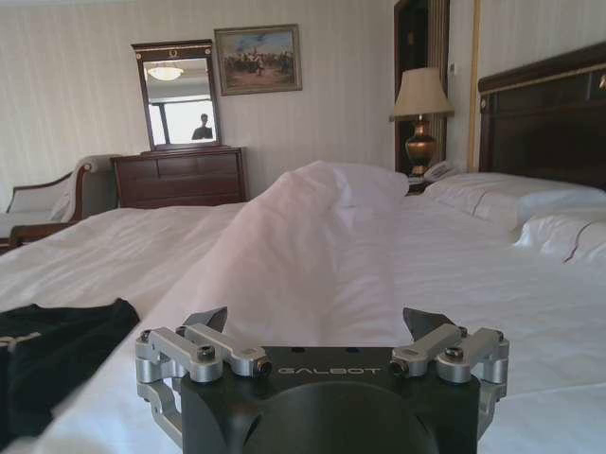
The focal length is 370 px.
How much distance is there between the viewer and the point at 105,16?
339.0 cm

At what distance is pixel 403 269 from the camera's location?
98.5cm

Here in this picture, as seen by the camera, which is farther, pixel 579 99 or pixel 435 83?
pixel 435 83

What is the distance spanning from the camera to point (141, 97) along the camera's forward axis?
356.5 centimetres

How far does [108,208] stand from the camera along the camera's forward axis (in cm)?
352.8

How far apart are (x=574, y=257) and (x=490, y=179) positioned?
2.873 ft

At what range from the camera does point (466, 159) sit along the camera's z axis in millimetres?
2387

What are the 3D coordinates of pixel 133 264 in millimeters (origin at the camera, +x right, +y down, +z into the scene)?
(-448, 93, 1007)

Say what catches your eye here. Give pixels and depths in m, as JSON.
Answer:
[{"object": "clothes", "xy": [52, 359], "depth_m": 0.517}]

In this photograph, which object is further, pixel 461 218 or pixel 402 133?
pixel 402 133

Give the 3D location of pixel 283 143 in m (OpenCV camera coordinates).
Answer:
(-0.154, -0.885, 3.776)

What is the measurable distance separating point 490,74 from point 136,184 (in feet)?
9.39

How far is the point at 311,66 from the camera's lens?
3.62m

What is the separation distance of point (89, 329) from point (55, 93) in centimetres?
381.3

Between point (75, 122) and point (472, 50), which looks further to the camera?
point (75, 122)

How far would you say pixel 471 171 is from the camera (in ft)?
7.59

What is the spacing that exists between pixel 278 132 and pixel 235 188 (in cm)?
80.6

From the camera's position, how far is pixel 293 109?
370.1cm
